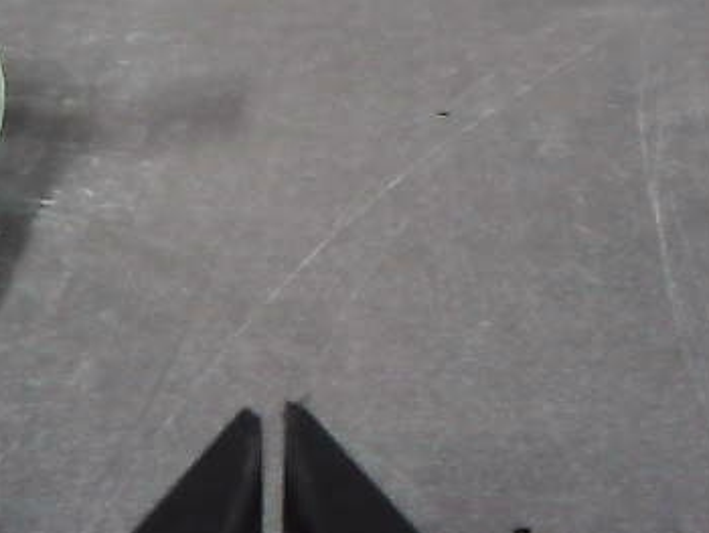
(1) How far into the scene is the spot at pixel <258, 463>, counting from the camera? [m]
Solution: 0.112 metres
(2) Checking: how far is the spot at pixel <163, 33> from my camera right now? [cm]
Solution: 52.5 centimetres
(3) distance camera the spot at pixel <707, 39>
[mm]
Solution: 537 millimetres
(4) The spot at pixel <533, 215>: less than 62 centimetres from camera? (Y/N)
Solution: Y
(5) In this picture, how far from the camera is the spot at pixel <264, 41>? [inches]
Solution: 20.4 inches
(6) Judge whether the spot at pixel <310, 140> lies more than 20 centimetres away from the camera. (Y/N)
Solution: Y
